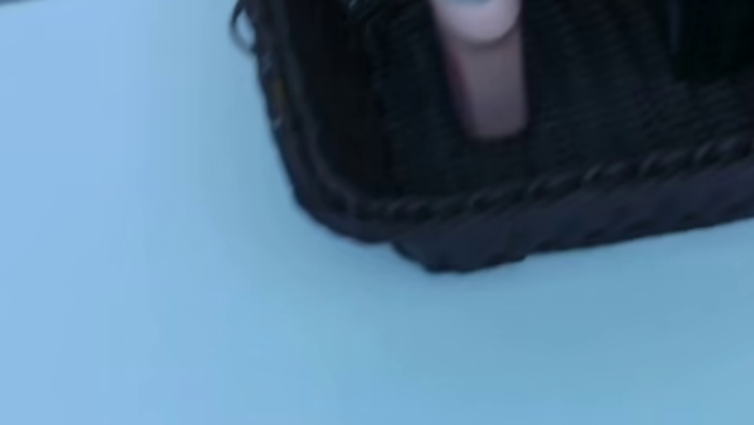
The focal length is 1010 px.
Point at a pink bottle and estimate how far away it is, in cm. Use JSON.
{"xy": [477, 4], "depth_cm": 38.8}
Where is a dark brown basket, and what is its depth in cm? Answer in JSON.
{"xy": [587, 191], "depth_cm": 37.1}
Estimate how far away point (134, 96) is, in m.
0.48
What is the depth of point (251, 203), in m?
0.47
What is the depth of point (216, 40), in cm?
49.3
